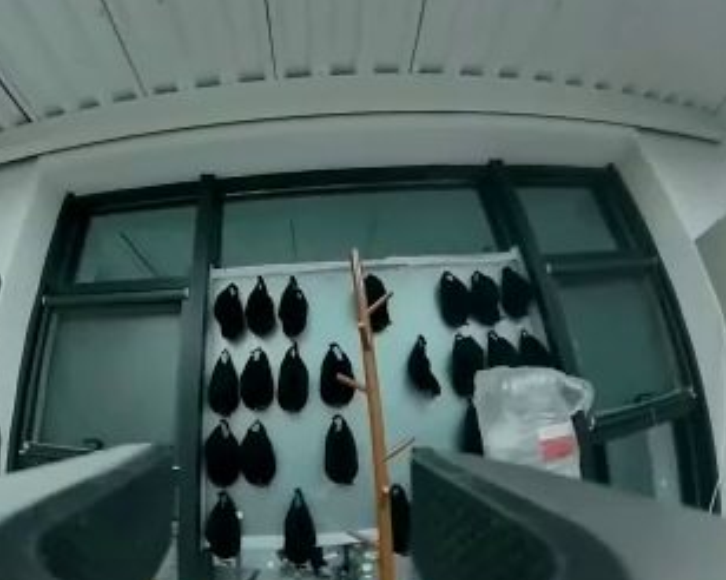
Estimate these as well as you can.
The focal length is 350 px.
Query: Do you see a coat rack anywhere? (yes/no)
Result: Yes.
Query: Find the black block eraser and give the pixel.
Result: I can't tell, because I don't see any black block eraser.
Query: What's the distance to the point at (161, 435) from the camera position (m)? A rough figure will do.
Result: 1.3m.
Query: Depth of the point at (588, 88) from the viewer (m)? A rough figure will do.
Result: 2.0m.
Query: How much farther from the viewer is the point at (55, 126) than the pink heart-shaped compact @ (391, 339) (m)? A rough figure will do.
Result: This photo doesn't show any pink heart-shaped compact.
